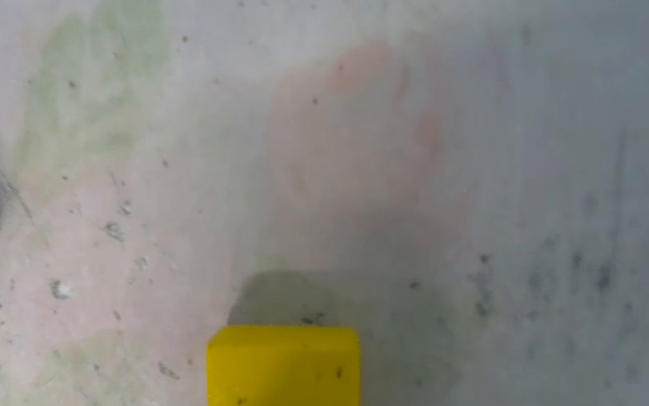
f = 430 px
d(the mat at 586,195, the point at 147,394) (centimetres): 10.4
the mat at 586,195 camera range (centimetres): 9.4
the point at 147,394 depth (from camera) (centimetres): 9.7
range to the point at 305,171 (centimetres): 9.5
the point at 478,396 distance to camera (centimetres): 9.4
measured distance the point at 108,112 to the point at 549,73 (centimetres): 9.2
the point at 624,56 distance from viewpoint (centimetres): 9.3
